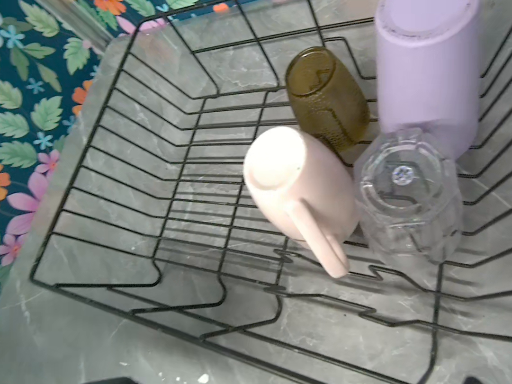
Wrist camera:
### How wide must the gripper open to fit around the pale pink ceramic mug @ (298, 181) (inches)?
2.7

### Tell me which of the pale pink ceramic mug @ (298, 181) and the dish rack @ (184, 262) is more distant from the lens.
dish rack

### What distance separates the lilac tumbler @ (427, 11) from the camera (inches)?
7.5

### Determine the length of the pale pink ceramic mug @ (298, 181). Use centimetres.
11.4

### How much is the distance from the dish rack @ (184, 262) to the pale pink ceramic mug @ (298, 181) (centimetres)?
25.2

